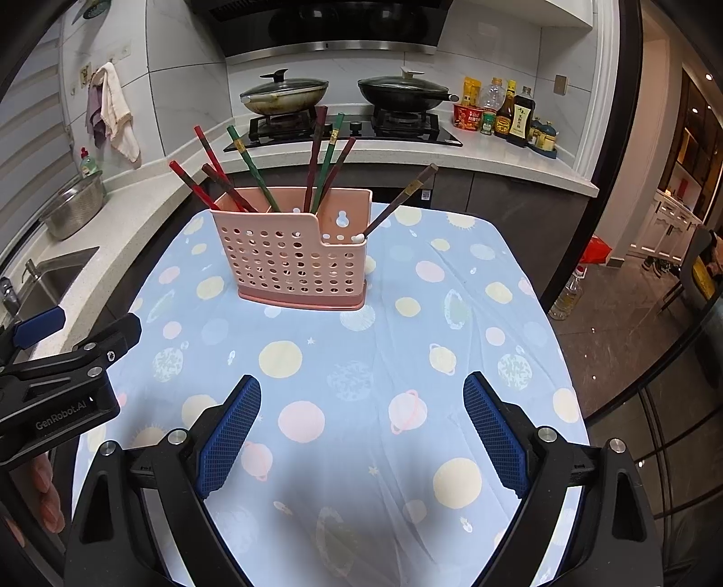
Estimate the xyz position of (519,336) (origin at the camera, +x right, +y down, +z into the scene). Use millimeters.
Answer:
(218, 46, 346)

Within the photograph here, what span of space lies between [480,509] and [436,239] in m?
0.43

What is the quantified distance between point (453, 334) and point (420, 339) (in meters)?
0.05

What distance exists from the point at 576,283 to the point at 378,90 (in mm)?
1275

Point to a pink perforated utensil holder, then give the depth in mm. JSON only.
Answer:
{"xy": [294, 253], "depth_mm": 307}

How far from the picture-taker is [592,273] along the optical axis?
160.4cm

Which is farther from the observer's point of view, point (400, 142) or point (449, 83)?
point (449, 83)

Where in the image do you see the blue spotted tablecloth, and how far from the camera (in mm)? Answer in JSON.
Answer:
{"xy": [361, 361], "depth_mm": 321}

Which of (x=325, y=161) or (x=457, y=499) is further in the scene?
(x=325, y=161)

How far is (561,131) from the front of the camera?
30.89 inches

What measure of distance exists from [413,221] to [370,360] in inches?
11.91

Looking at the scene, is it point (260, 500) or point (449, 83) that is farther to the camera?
point (449, 83)

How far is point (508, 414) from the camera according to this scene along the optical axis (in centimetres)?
8.0

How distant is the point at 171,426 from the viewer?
0.805 ft

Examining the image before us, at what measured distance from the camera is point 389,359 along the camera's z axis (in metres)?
0.32

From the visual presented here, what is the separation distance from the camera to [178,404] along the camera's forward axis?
0.26 m

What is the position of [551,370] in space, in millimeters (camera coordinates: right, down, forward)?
(253, 91, 308)

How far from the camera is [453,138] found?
2.552 feet

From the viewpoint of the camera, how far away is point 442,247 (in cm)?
47.1
